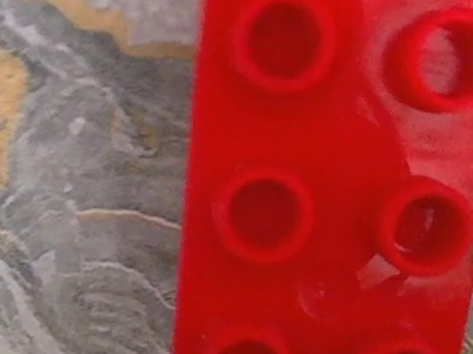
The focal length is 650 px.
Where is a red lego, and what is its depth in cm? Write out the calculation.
Pixel: (348, 123)
Opposite edges: (184, 246), (471, 284)
Apparent size = √((471 − 184)² + (284 − 246)²) = 290 px
Real size ≈ 2.9 cm
Depth = focal length × real size / apparent size = 650 × 2.9 / 290 = 6.5 cm
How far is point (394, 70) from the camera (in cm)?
6.0
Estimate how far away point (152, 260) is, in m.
0.086
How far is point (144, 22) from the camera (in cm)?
7.9
